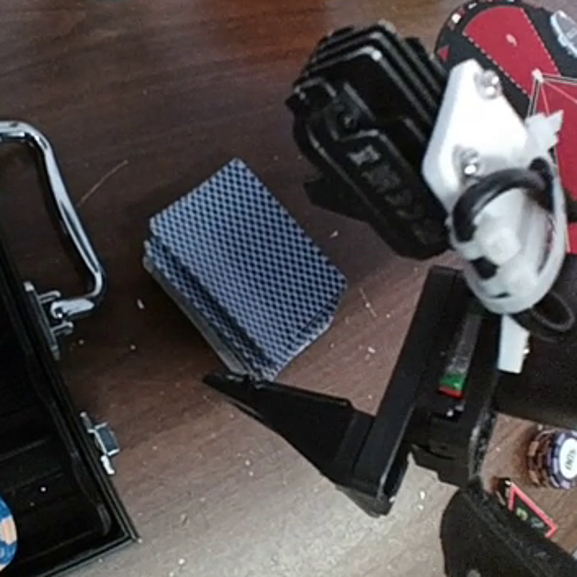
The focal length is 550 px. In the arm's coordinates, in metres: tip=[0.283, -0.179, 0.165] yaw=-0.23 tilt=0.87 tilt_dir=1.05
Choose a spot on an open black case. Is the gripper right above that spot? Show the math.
Open black case: pixel (26, 376)
Going straight down, the gripper lands at: (113, 483)
Error right in the picture ≈ -0.041 m
Error up in the picture ≈ 0.043 m
Picture right, in the arm's axes = (cos(yaw), sin(yaw)) = (cos(-0.23), sin(-0.23)) = (0.974, -0.228)
Picture up, in the arm's axes = (-sin(yaw), cos(yaw)) = (0.228, 0.974)
Move = error right × picture right + error up × picture up = -0.041 × (0.974, -0.228) + 0.043 × (0.228, 0.974) = (-0.030, 0.051) m
New position = tip + move = (0.283, -0.179) + (-0.030, 0.051) = (0.253, -0.128) m
Length of the move = √((-0.030)² + 0.051²) = 0.059 m
Lined up (within 0.02 m)? 0.059 ≥ 0.02, so no
